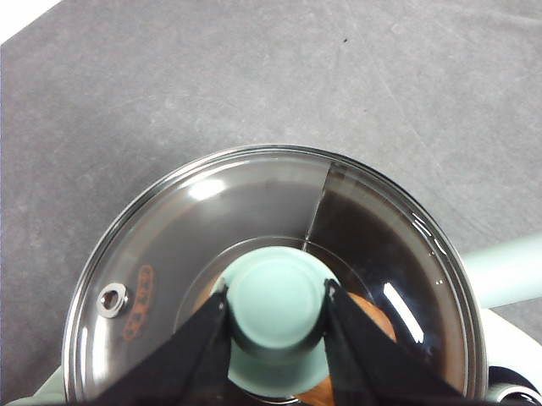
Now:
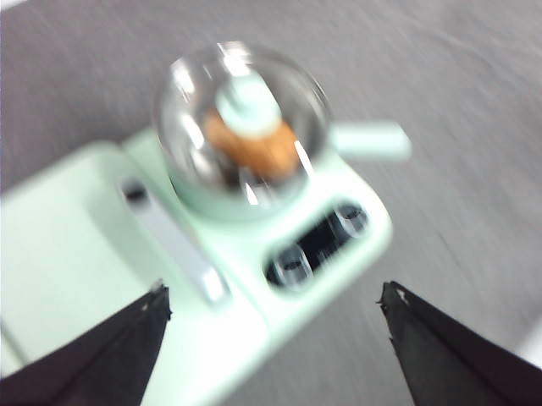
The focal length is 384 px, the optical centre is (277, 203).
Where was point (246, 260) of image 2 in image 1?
out of view
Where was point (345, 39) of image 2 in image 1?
[367, 57]
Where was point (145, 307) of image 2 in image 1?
on the gripper
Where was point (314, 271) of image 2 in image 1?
out of view
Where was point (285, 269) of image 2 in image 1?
out of view
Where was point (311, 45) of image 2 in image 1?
[320, 79]
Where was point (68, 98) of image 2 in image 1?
out of view
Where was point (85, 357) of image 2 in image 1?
on the gripper
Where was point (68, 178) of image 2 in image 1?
out of view
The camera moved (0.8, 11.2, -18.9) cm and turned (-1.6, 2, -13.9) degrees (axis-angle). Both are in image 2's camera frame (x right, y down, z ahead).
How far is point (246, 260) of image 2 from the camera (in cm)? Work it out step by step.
In image 1: out of view, so can't triangulate
Depth ≈ 38.0 cm
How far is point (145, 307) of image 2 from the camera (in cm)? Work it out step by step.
In image 1: it moves with the camera, so can't triangulate
Depth ≈ 10.3 cm
